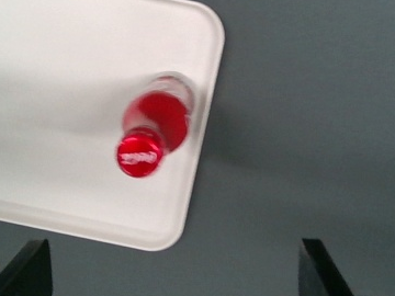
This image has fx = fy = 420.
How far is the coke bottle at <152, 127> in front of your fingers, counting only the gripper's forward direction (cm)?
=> 11.7 centimeters
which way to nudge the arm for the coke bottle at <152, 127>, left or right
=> left
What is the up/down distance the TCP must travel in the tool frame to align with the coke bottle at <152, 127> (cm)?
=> up: 2.2 centimeters
